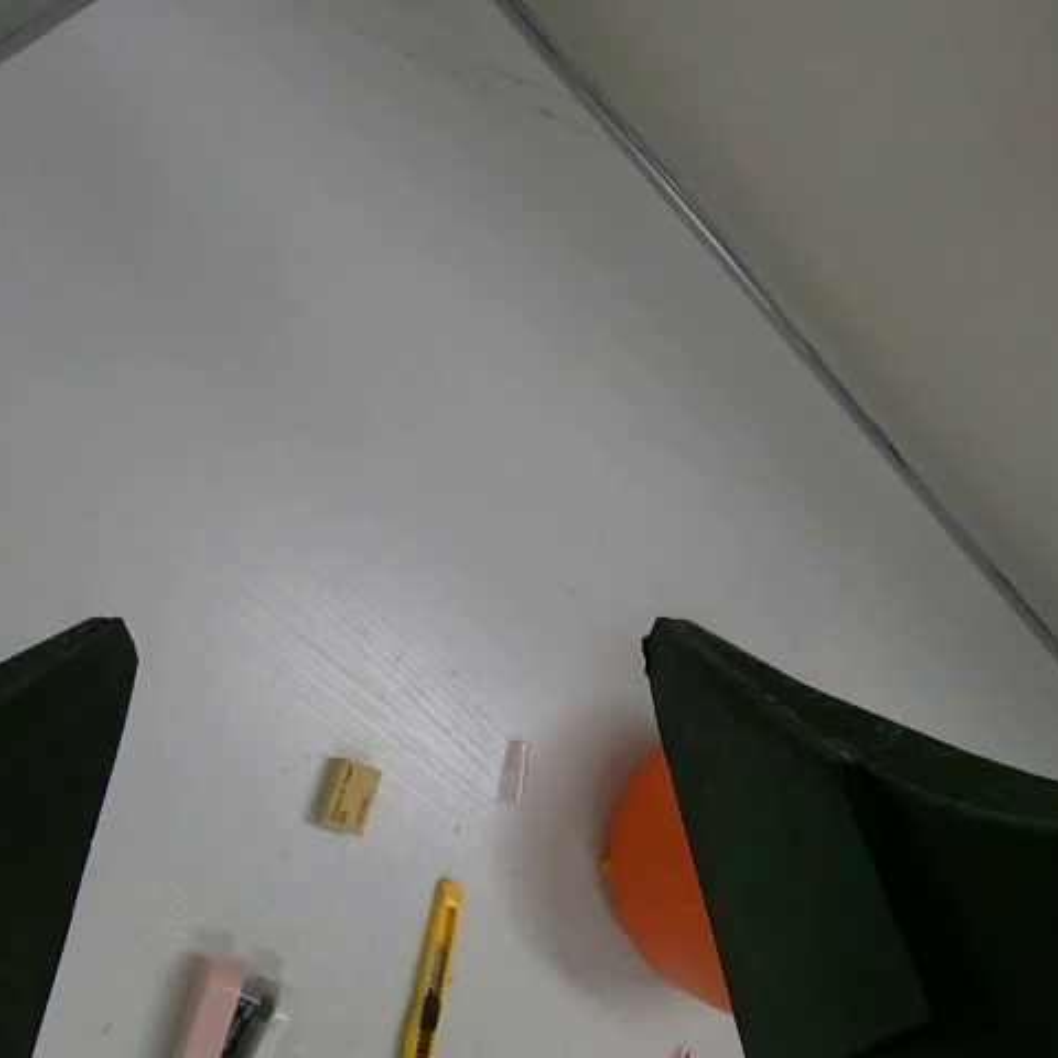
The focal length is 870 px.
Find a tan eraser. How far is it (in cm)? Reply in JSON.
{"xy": [349, 796], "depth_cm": 41.2}
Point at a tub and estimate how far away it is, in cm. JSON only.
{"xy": [512, 770], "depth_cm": 46.5}
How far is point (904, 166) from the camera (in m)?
0.509
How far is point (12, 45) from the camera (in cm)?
41.5
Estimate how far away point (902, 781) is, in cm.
7.6
